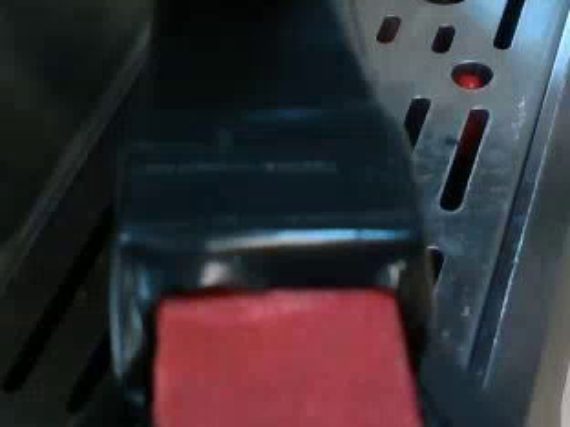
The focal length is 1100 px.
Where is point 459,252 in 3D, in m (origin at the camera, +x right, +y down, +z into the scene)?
(0.041, 0.009, 0.265)

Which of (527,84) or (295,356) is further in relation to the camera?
(527,84)

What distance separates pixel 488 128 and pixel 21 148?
0.120 meters

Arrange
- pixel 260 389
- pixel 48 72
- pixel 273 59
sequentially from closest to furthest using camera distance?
pixel 260 389 < pixel 273 59 < pixel 48 72

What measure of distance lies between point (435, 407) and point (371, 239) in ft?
0.045

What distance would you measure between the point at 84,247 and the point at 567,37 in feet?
0.478

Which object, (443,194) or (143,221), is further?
(443,194)

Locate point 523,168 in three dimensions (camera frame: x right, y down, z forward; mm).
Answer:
(60, -11, 282)

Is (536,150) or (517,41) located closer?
(536,150)

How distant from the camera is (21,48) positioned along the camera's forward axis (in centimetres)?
25.7

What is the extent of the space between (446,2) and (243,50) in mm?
245

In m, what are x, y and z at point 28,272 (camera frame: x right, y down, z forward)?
(-0.062, 0.014, 0.267)

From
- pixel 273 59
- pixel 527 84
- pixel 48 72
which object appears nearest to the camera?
pixel 273 59

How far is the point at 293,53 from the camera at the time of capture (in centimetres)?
10.6

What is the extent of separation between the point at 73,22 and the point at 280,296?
0.207m

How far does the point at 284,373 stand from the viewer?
0.083 meters

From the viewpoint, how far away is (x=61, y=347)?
0.251 metres

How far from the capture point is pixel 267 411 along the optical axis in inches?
3.19

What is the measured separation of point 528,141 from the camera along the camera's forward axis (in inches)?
11.32

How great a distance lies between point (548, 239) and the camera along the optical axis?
270 mm

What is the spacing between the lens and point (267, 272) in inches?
3.47

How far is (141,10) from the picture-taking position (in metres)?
0.316
